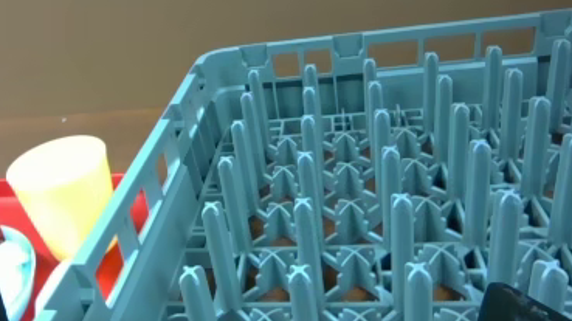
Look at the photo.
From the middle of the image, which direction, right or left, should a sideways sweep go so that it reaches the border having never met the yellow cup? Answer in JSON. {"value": "right"}
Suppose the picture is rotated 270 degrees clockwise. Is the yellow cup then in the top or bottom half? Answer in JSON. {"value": "bottom"}
